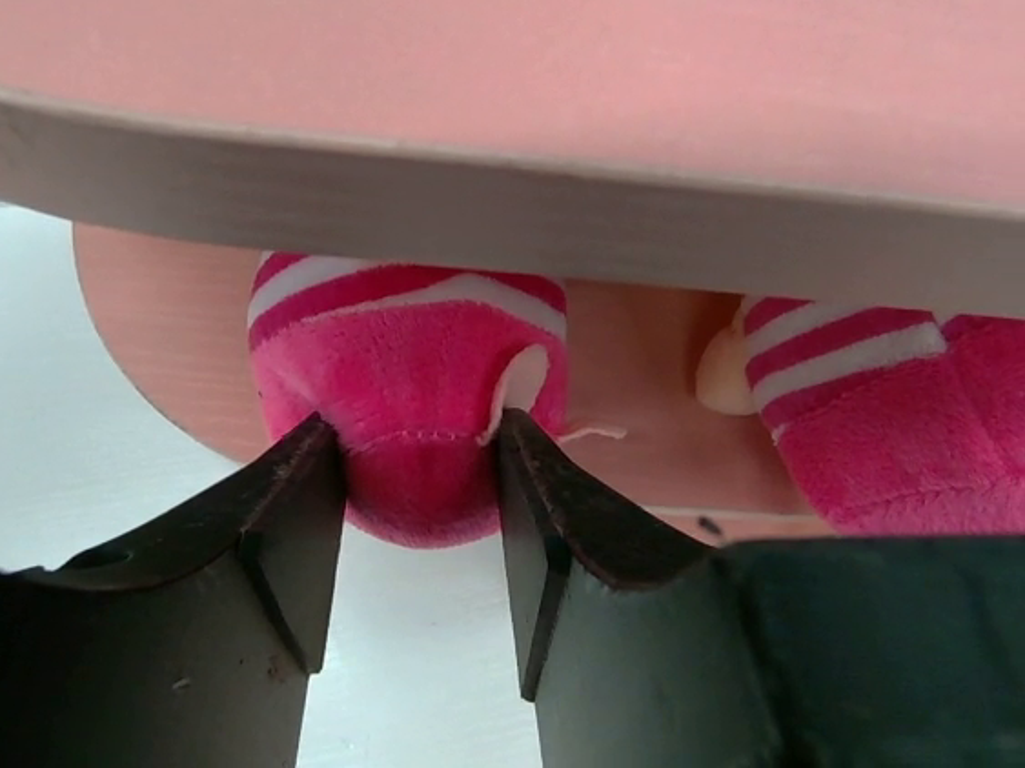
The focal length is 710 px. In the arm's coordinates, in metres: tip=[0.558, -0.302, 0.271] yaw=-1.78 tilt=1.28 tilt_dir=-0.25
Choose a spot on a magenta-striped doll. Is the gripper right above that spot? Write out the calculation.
Magenta-striped doll: pixel (891, 412)
Where the gripper would land: (421, 419)
Offset right in the image ≈ 0.091 m
Offset up in the image ≈ -0.002 m
Image right, in the arm's axes = (cos(yaw), sin(yaw)) = (cos(-1.78), sin(-1.78)) = (-0.208, -0.978)
Image up, in the arm's axes = (-sin(yaw), cos(yaw)) = (0.978, -0.208)
Move = offset right × image right + offset up × image up = 0.091 × (-0.208, -0.978) + (-0.002) × (0.978, -0.208) = (-0.021, -0.089) m
Target = tip + move = (0.558, -0.302) + (-0.021, -0.089) = (0.537, -0.391) m
Distance to move = √((-0.021)² + (-0.089)²) = 0.091 m
Lined up (within 0.02 m)? 0.091 ≥ 0.02, so no
